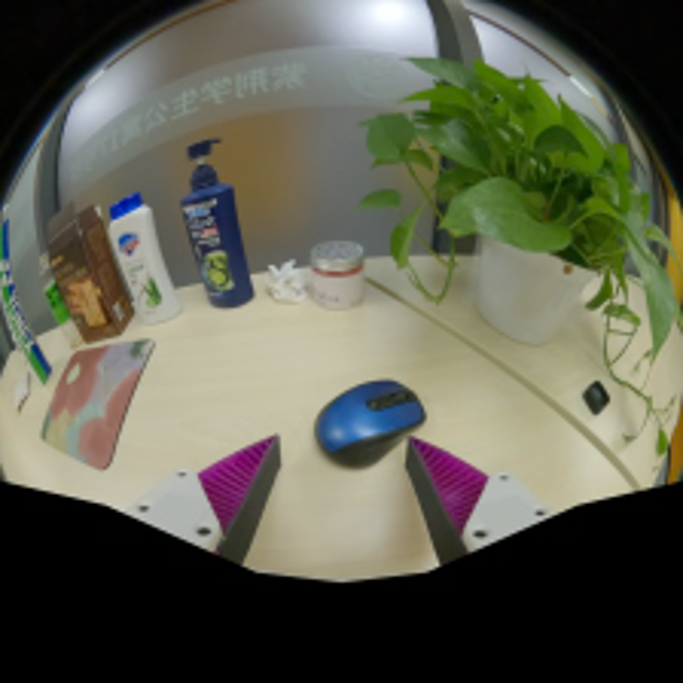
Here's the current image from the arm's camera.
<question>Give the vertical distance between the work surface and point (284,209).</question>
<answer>8.2 cm</answer>
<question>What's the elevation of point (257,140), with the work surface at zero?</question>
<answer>23.1 cm</answer>
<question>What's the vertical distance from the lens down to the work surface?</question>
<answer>20.5 cm</answer>
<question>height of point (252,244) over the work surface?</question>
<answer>1.8 cm</answer>
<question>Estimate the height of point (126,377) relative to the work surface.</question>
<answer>0.0 cm</answer>
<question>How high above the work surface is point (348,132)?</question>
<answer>23.0 cm</answer>
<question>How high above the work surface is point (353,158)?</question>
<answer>17.4 cm</answer>
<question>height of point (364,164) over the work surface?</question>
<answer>16.3 cm</answer>
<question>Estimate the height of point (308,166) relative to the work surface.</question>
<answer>16.3 cm</answer>
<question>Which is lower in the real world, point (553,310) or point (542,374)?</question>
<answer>point (542,374)</answer>
